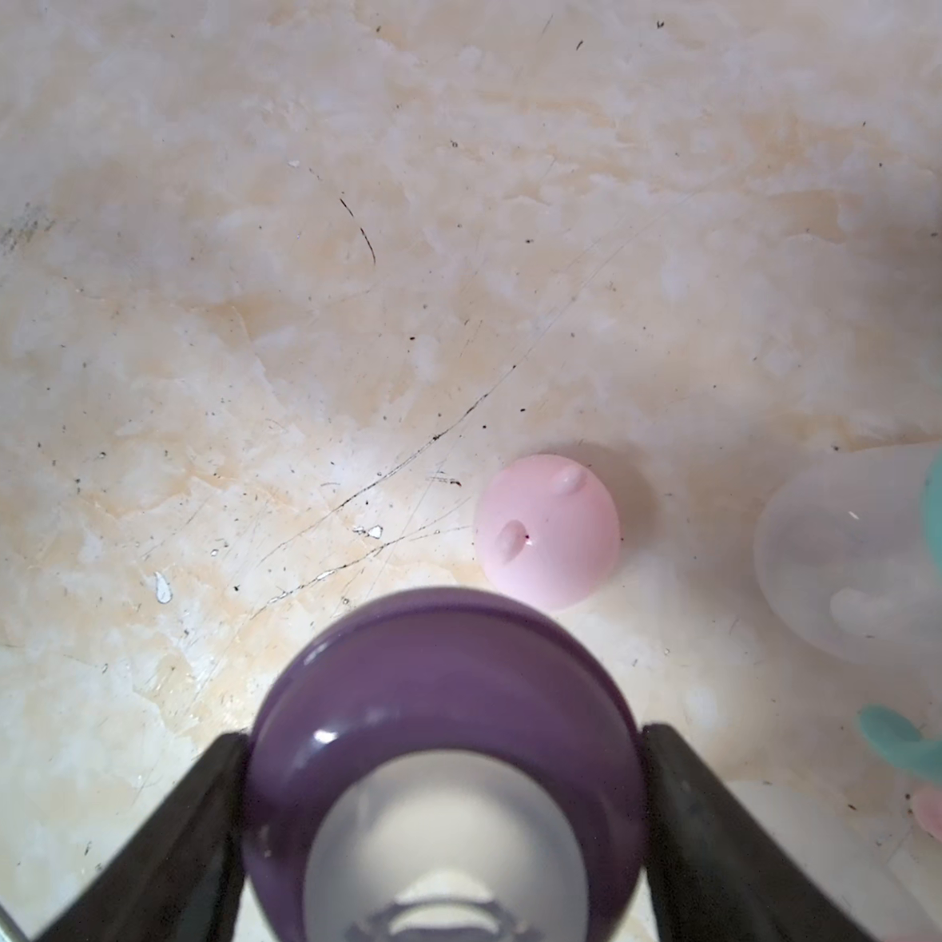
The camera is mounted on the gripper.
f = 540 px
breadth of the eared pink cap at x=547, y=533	6.2 centimetres
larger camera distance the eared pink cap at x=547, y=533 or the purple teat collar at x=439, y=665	the eared pink cap
